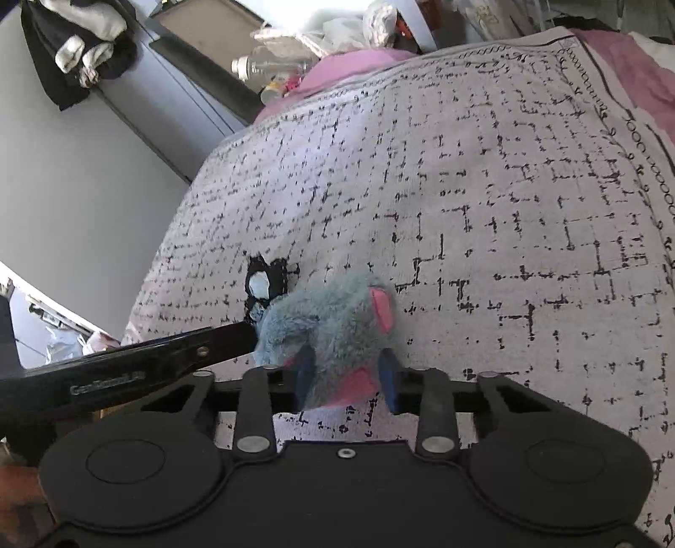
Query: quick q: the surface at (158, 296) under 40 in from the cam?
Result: Yes
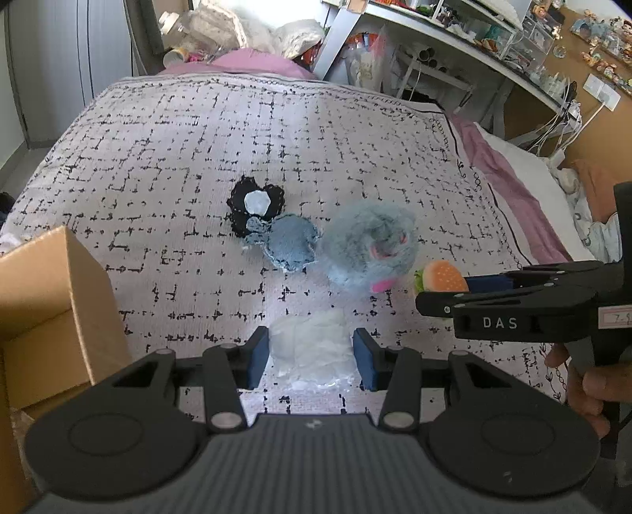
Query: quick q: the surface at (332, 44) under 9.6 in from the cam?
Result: No
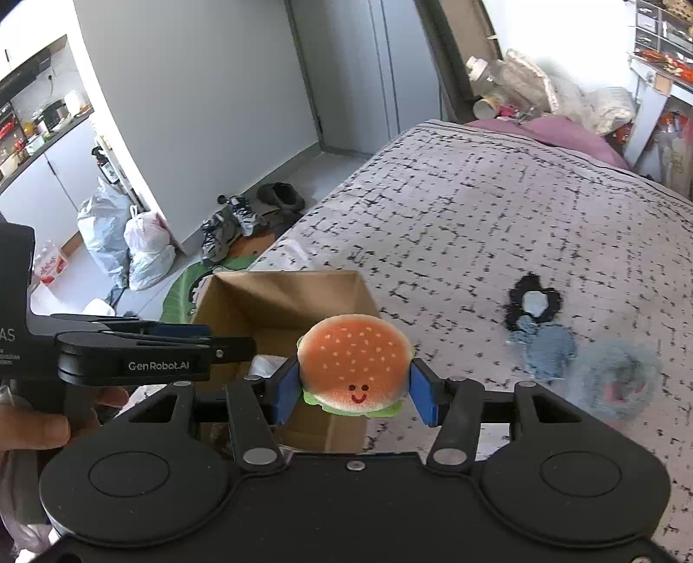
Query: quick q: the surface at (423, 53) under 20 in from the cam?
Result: No
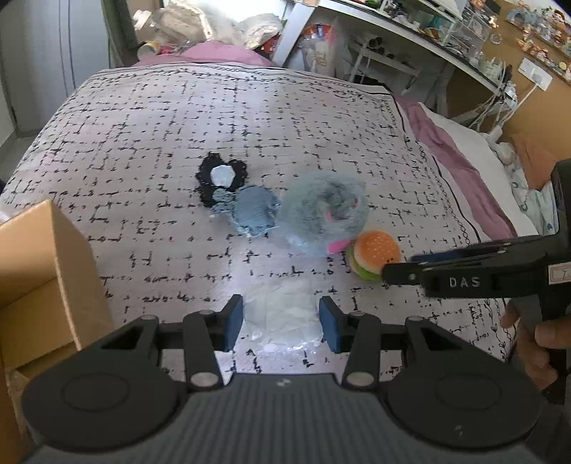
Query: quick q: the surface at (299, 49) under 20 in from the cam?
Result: No
